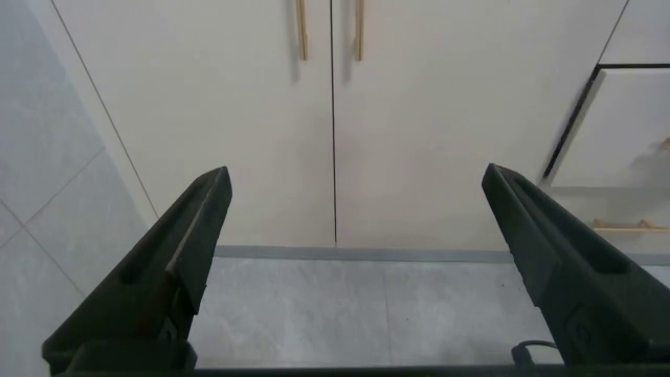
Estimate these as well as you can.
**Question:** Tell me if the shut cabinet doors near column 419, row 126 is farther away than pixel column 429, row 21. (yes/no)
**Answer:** yes

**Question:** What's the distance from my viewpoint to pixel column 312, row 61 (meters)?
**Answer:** 0.531

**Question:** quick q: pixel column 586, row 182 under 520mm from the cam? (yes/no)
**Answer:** no

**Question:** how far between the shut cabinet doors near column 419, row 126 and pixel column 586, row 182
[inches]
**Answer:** 14.3

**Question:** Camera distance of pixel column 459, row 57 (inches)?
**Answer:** 20.5

